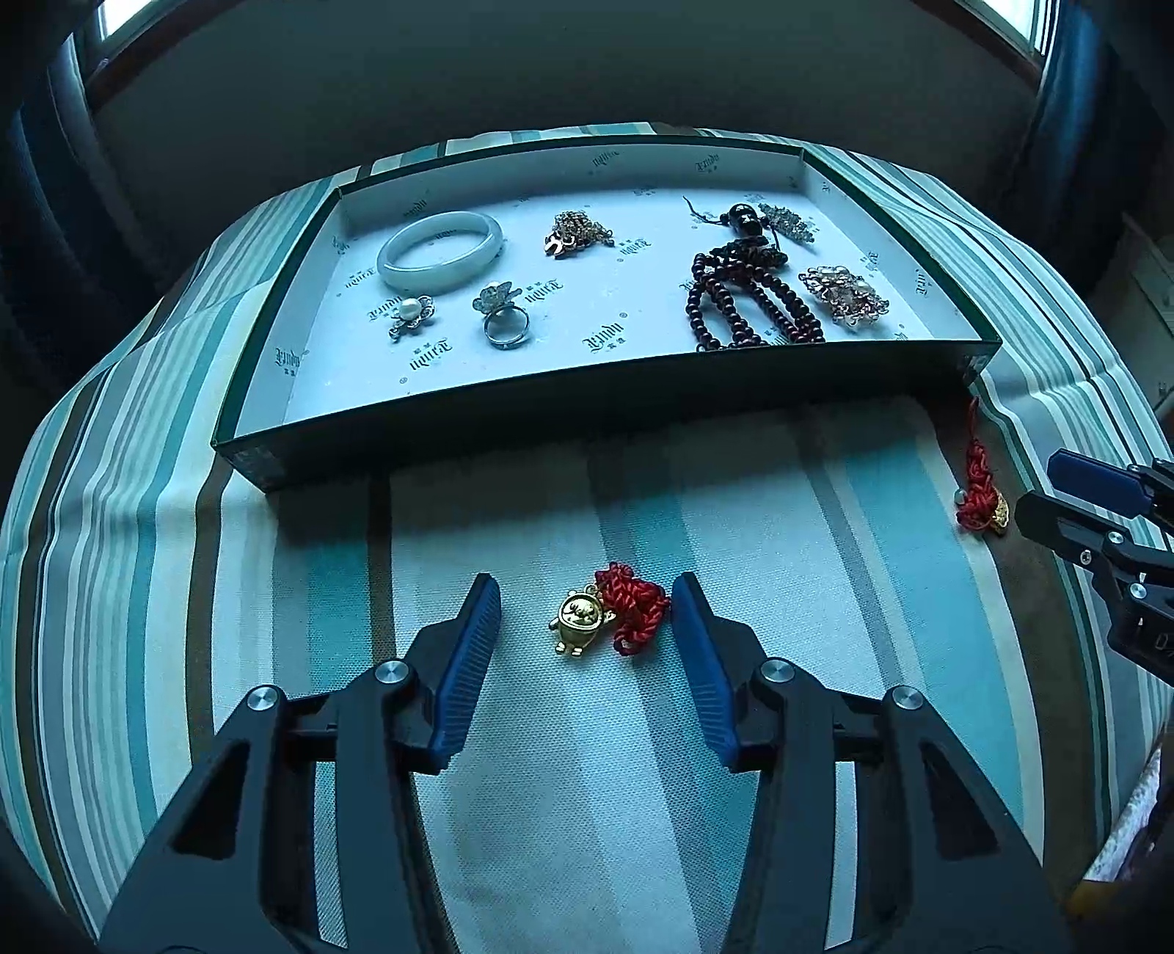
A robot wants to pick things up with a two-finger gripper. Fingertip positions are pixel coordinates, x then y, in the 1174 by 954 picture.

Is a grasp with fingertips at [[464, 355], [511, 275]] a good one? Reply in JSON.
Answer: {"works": true}

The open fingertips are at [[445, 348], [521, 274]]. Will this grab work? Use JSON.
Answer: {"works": true}

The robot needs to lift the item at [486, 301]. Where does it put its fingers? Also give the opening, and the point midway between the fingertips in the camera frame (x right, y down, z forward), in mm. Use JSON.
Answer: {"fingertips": [[459, 288], [555, 332]], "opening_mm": 57, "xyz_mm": [-35, -72, 181]}

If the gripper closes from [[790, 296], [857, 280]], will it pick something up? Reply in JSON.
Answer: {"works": true}

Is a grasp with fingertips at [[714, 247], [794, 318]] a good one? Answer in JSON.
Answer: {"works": false, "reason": "misses"}

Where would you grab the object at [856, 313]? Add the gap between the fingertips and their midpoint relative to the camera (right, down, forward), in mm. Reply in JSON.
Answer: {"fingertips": [[774, 287], [899, 313]], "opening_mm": 76, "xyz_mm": [128, -88, 188]}

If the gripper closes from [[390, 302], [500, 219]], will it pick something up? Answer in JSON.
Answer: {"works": true}

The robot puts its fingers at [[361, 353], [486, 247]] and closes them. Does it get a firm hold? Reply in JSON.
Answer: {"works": false, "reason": "finger_hits_object"}

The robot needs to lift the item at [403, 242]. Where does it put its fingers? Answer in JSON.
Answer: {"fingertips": [[362, 280], [520, 230]]}

